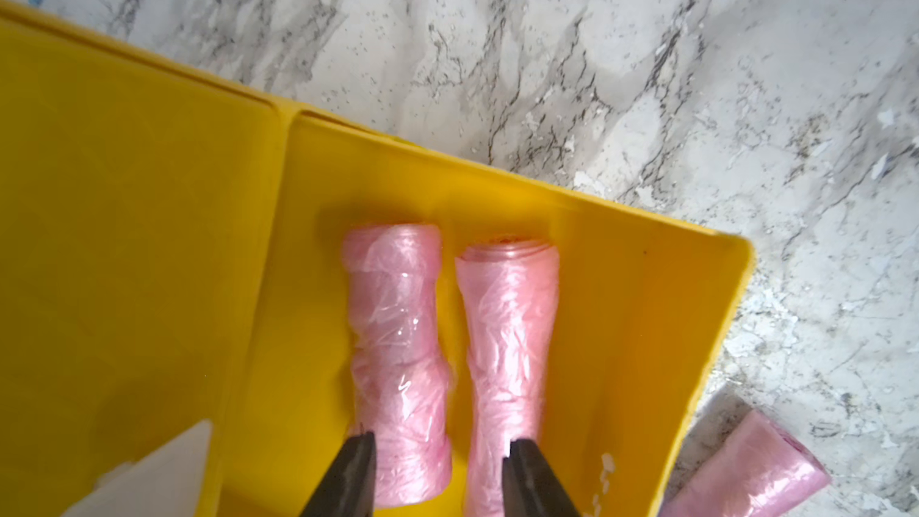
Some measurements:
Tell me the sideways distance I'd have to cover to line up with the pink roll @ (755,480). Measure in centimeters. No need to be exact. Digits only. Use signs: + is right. 16
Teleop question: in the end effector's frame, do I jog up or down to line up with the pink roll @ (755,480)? down
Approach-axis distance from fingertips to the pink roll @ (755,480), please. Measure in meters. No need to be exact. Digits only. 0.06
